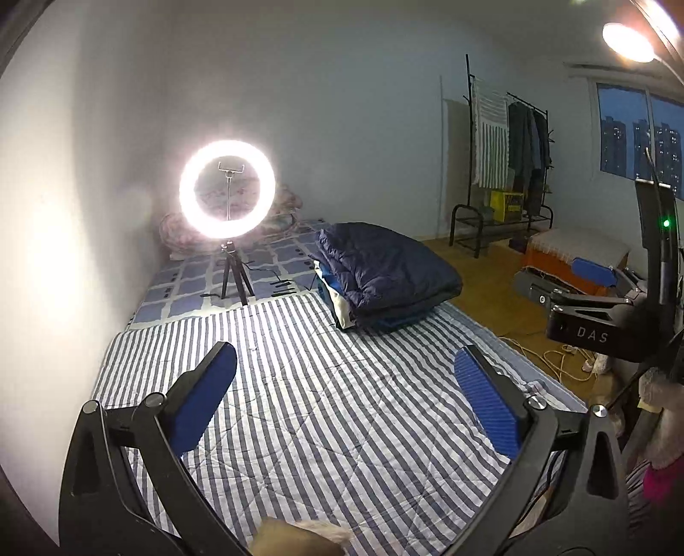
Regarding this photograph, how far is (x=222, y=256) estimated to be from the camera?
3.745ft

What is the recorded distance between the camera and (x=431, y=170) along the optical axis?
2145mm

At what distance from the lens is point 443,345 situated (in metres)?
0.553

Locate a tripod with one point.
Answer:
(226, 190)

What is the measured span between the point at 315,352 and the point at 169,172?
4.705ft

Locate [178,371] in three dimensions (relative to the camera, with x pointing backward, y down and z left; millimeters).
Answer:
(-485, 226, 373)

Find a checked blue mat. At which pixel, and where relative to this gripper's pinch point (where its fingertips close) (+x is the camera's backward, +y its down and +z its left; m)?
[192, 286], offset (-0.738, 0.022, 0.557)

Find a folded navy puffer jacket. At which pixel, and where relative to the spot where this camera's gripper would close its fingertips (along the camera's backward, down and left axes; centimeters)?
(384,273), offset (-43.5, -2.9, -8.9)

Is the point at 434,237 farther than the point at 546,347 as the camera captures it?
Yes

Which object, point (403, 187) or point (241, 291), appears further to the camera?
point (403, 187)

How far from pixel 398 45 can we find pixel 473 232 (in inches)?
73.95

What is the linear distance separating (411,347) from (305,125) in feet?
5.350

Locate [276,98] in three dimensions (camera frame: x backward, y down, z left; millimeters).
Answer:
(-1463, -1158, 445)

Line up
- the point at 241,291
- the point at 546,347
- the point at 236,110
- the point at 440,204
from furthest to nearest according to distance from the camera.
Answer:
the point at 440,204
the point at 236,110
the point at 546,347
the point at 241,291

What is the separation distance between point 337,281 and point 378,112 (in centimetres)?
171.9

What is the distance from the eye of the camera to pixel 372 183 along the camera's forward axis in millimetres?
1981

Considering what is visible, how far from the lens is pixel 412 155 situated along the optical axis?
2.017 m

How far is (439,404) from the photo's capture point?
16.03 inches

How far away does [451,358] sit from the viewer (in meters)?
0.514

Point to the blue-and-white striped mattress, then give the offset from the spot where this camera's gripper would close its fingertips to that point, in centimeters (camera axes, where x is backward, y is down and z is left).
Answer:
(325, 410), offset (-28.3, 20.6, 3.1)

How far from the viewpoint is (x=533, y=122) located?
1635 millimetres
